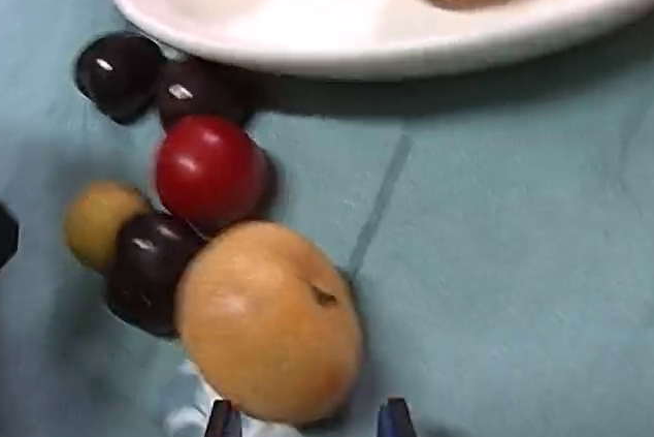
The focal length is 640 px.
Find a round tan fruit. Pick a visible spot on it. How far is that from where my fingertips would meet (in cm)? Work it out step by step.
Where the fingertips would meet: pixel (319, 434), depth: about 12.9 cm
Round tan fruit: pixel (267, 314), depth: about 11.8 cm
Forward = object depth - fingertip depth = 11.8 - 12.9 = -1.1 cm
Right of the fingertips: about -1.0 cm
Down from the fingertips: about -2.6 cm
Distance = sqrt(forward^2 + right^2 + down^2) = sqrt((-1.1)^2 + (-1.0)^2 + (-2.6)^2) = 3.0 cm
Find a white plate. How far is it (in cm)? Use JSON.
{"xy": [335, 11], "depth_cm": 19.7}
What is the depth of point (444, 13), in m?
0.181
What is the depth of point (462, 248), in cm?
15.1
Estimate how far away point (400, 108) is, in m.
0.173
